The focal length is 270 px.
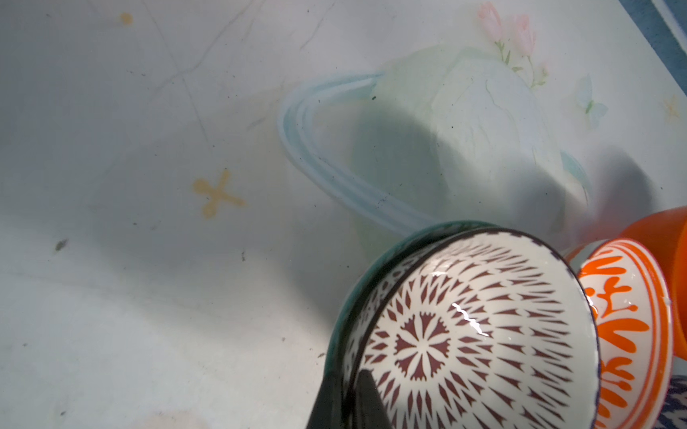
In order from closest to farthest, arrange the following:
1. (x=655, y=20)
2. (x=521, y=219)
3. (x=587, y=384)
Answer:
(x=587, y=384)
(x=521, y=219)
(x=655, y=20)

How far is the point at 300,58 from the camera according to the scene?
0.497 feet

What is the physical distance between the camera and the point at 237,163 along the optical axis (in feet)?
0.454

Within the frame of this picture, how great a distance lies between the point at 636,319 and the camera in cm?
17.4

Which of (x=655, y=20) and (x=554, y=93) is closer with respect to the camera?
(x=554, y=93)

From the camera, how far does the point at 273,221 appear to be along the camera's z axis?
143 millimetres

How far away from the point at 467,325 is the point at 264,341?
0.109 m

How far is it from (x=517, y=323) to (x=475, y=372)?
0.106 ft

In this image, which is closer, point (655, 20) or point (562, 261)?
point (562, 261)

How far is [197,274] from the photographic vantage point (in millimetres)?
130

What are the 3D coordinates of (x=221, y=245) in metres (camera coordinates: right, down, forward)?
(-0.061, 0.015, 0.134)

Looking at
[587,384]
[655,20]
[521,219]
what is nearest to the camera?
[587,384]

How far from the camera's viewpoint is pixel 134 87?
124 millimetres

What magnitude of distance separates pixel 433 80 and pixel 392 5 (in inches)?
1.98

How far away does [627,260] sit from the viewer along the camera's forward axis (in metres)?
0.169

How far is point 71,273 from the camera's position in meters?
0.114

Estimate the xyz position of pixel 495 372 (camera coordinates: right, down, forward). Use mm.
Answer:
(78, 76, 134)

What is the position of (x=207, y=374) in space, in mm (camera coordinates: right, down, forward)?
(-66, 73, 130)

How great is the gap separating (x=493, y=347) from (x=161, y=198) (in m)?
0.179

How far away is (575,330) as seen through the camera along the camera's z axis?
0.120 meters

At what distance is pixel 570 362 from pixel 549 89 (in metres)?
0.206

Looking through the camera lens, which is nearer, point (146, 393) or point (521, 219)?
point (146, 393)
